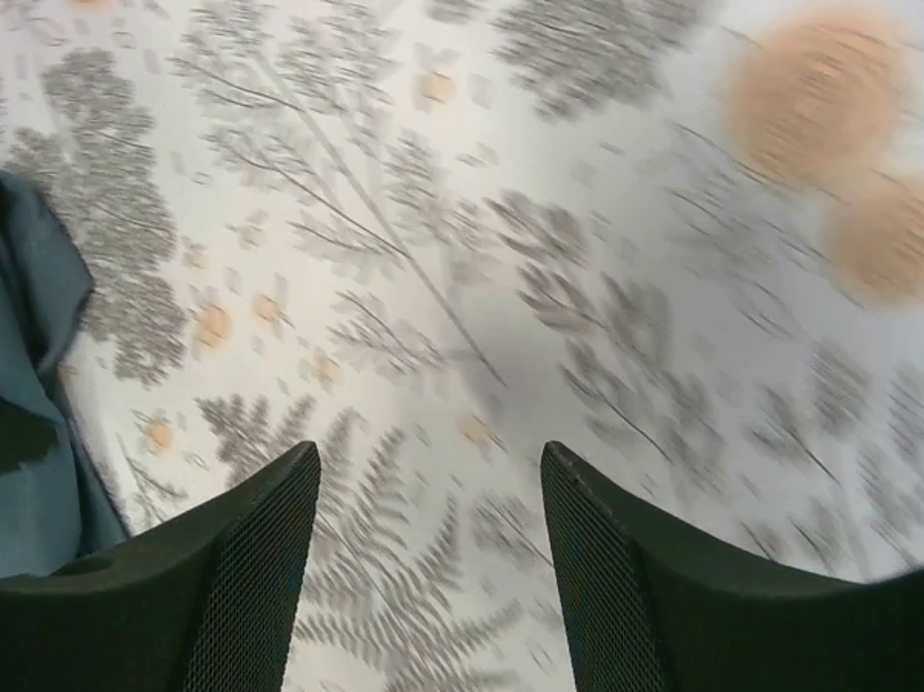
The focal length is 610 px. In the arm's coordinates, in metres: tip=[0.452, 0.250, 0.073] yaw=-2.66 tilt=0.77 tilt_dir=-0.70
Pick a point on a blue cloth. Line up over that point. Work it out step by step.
Blue cloth: at (14, 276)
Spot straight below the gripper: (486, 409)
Gap right in the picture ≈ -0.210 m
Gap up in the picture ≈ 0.043 m
Picture right, in the arm's axes = (cos(yaw), sin(yaw)) = (cos(-2.66), sin(-2.66)) = (-0.886, -0.463)
Picture up, in the arm's axes = (-sin(yaw), cos(yaw)) = (0.463, -0.886)
Move = gap right × picture right + gap up × picture up = -0.210 × (-0.886, -0.463) + 0.043 × (0.463, -0.886) = (0.206, 0.059) m
New position = tip + move = (0.452, 0.250) + (0.206, 0.059) = (0.658, 0.309) m
Length of the move = √(0.206² + 0.059²) = 0.214 m
Lined up before moving (within 0.02 m)? 0.214 ≥ 0.02, so no
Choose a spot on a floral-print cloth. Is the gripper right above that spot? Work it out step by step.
Floral-print cloth: at (431, 239)
Spot straight below the gripper: (486, 409)
Gap right in the picture ≈ -0.018 m
Gap up in the picture ≈ 0.054 m
Picture right, in the arm's axes = (cos(yaw), sin(yaw)) = (cos(-2.66), sin(-2.66)) = (-0.886, -0.463)
Picture up, in the arm's axes = (-sin(yaw), cos(yaw)) = (0.463, -0.886)
Move = gap right × picture right + gap up × picture up = -0.018 × (-0.886, -0.463) + 0.054 × (0.463, -0.886) = (0.041, -0.040) m
New position = tip + move = (0.452, 0.250) + (0.041, -0.040) = (0.493, 0.210) m
Length of the move = √(0.041² + (-0.040)²) = 0.057 m
Lined up (within 0.02 m)? 0.057 ≥ 0.02, so no
